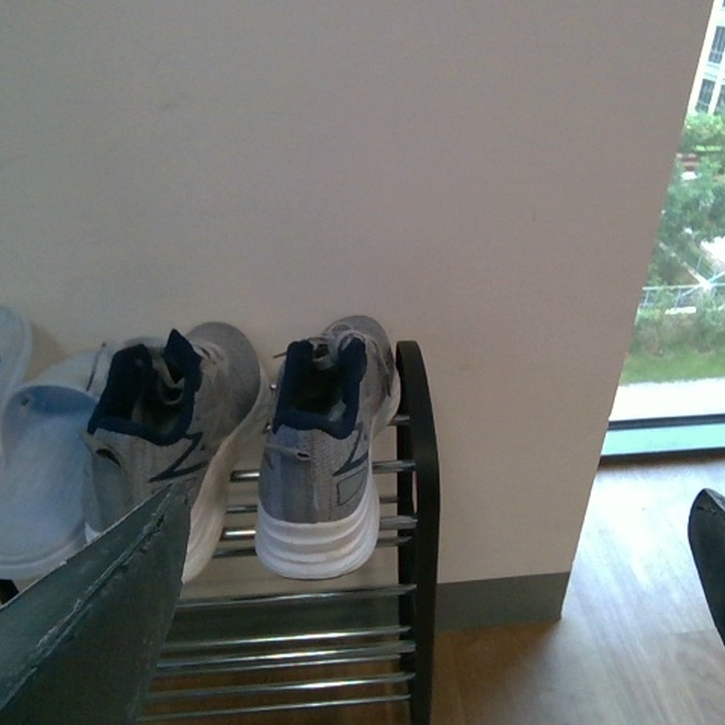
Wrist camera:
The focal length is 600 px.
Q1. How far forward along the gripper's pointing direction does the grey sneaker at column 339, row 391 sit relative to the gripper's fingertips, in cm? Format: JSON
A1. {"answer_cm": 29.2}

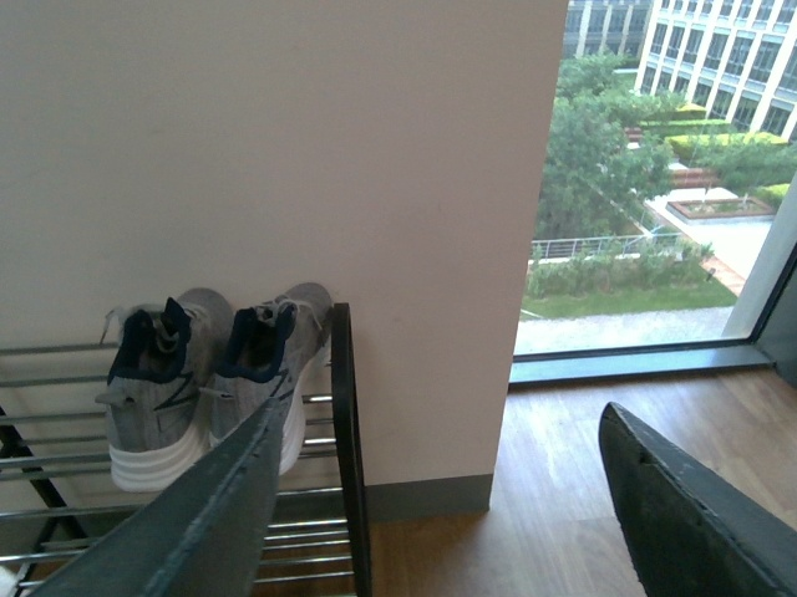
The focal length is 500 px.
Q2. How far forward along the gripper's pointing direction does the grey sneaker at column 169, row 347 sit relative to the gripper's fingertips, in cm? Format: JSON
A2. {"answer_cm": 31.5}

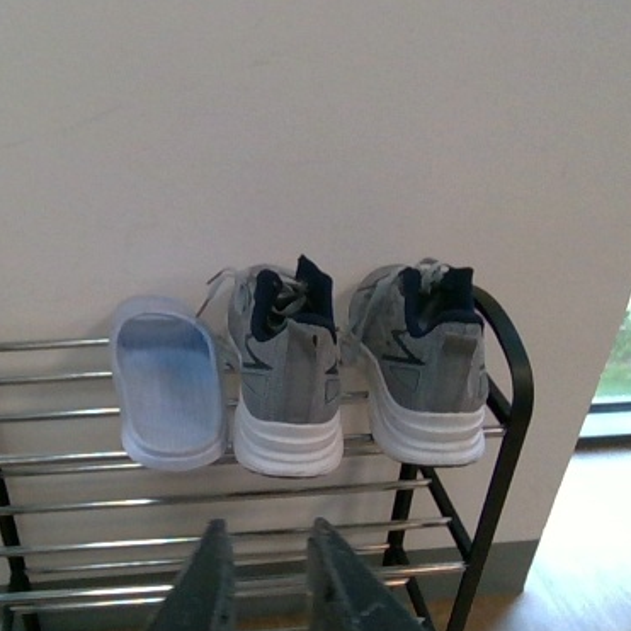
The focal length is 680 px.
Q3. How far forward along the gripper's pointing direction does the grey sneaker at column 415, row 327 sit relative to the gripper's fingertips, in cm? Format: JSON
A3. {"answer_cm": 36.8}

